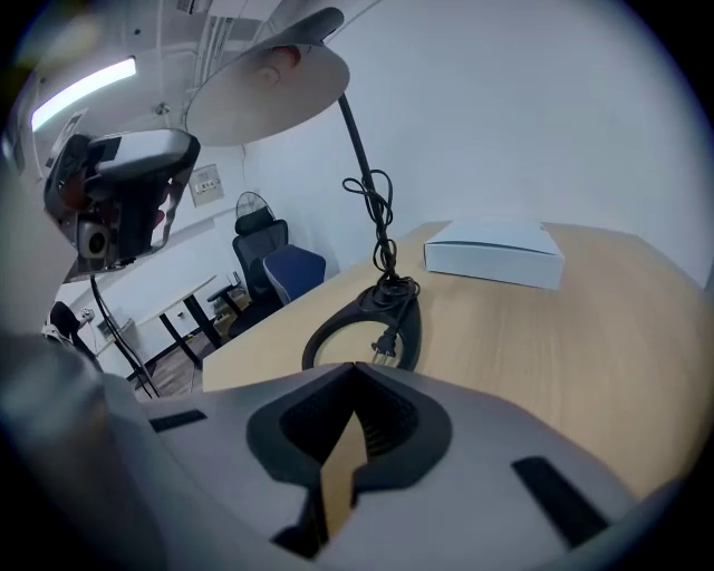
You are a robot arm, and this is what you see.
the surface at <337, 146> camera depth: 93.5 centimeters.
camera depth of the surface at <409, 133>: 63.0 centimeters.
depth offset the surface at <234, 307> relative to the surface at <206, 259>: -80.8 centimeters.
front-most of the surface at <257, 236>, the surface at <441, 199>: The surface at <441, 199>.
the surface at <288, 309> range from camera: 35.1 centimeters.
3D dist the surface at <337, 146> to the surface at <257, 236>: 89.8 centimeters.
